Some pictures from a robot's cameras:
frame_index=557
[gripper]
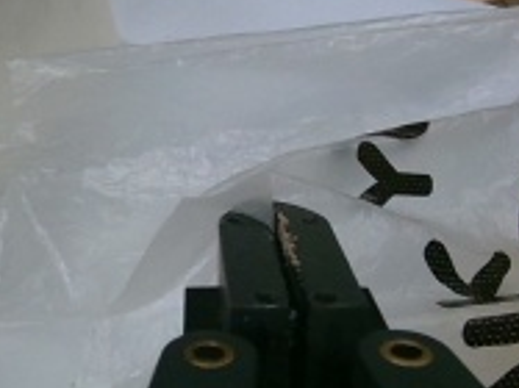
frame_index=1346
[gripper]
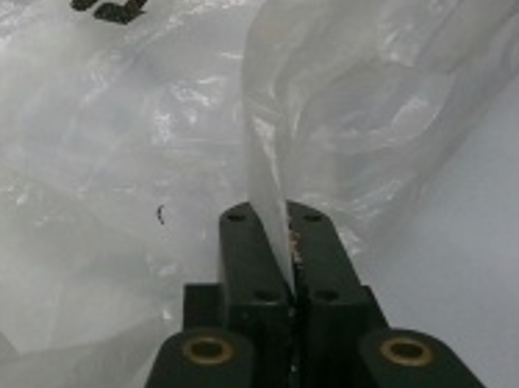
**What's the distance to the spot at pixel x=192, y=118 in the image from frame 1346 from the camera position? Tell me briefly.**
Approximately 16 centimetres.

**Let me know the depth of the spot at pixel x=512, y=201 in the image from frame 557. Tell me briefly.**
I'd estimate 23 centimetres.

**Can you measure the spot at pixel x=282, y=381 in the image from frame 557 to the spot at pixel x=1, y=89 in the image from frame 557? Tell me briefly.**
Roughly 21 centimetres in a straight line.

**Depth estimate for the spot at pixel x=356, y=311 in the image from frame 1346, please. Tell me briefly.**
About 8 centimetres.

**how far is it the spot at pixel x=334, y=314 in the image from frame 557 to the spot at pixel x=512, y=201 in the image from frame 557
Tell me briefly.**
About 18 centimetres apart.

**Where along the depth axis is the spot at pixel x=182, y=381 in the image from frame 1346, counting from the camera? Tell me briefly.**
Around 6 centimetres.

